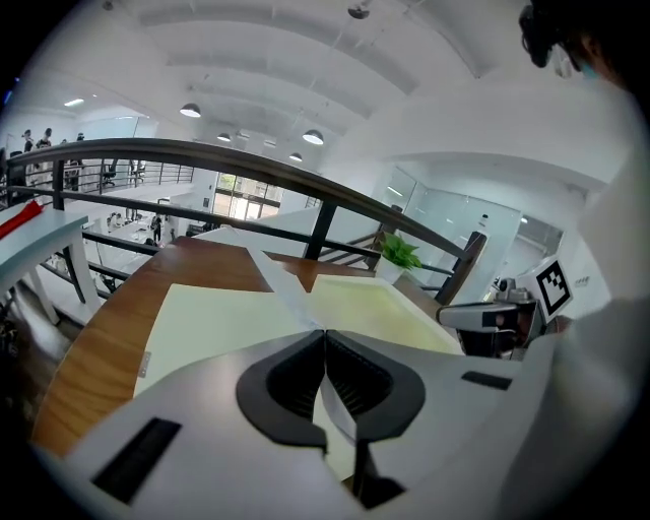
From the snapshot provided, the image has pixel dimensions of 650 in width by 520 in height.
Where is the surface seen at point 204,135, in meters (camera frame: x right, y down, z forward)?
(-4.129, -4.266, 3.669)

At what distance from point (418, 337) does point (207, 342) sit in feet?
1.275

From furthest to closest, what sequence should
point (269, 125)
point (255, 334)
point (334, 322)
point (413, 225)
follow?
point (269, 125) → point (413, 225) → point (334, 322) → point (255, 334)

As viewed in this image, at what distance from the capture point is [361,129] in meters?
3.357

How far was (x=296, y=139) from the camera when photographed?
473.4cm

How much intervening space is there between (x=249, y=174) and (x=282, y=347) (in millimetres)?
503

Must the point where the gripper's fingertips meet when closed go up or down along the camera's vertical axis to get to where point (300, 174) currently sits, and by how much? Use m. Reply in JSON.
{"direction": "up", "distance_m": 0.324}

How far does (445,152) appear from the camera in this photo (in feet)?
5.113

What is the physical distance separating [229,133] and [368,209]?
6384mm

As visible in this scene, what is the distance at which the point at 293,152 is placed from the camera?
505.2 centimetres

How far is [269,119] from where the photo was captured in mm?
3748

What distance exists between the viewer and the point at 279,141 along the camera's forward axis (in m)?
4.711

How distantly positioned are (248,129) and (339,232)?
17.449 feet

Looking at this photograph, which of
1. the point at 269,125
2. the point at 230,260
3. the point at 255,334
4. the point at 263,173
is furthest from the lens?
the point at 269,125

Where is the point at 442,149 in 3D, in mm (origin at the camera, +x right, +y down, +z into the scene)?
(1674, -1527, 1572)

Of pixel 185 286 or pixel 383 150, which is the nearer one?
pixel 185 286

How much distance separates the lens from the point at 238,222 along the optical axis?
1.601ft

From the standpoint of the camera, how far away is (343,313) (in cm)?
32.9

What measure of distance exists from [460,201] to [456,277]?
2.879 meters

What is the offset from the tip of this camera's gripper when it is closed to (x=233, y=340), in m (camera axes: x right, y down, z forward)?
(-0.138, 0.066, 0.077)

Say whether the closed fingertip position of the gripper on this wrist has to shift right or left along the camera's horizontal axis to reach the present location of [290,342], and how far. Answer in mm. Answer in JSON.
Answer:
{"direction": "left", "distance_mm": 27}

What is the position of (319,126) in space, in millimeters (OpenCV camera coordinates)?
(-125, -4113, 3933)

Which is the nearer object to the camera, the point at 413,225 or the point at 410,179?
the point at 413,225

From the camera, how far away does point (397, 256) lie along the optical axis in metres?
0.508

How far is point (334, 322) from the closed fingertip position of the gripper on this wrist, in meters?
0.200

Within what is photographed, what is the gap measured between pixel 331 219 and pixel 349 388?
1.818 ft

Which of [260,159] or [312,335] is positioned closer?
[312,335]
